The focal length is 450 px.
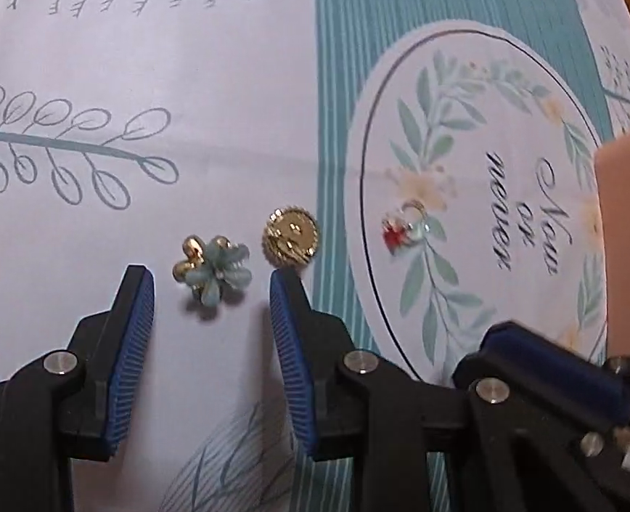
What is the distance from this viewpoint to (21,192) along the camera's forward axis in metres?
0.117

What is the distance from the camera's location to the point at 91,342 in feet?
0.278

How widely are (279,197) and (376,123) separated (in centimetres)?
5.3

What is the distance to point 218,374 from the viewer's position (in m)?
0.138

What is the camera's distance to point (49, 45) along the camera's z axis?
12.3 cm

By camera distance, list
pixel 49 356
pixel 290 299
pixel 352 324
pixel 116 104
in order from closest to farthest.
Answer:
pixel 49 356 → pixel 290 299 → pixel 116 104 → pixel 352 324

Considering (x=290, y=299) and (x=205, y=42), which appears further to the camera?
(x=205, y=42)

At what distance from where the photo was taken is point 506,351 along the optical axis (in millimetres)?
134

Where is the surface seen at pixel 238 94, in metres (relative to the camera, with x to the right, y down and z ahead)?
(-0.026, -0.057, 0.149)

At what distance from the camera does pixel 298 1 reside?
0.538 feet

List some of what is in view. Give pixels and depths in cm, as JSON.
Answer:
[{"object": "red stone", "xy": [407, 224], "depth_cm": 17.1}, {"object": "leaf-print tablecloth", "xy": [51, 49], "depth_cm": 12.3}, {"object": "round gold brooch", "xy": [291, 235], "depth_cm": 14.7}]

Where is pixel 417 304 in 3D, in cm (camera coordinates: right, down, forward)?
(4.0, 2.0, 17.0)

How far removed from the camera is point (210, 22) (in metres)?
0.148

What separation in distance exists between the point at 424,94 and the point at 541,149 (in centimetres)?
8.2

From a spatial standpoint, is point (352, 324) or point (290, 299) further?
point (352, 324)

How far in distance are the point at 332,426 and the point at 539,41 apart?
26.0cm

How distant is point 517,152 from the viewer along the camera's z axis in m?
0.204

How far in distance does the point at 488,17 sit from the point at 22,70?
9.25 inches
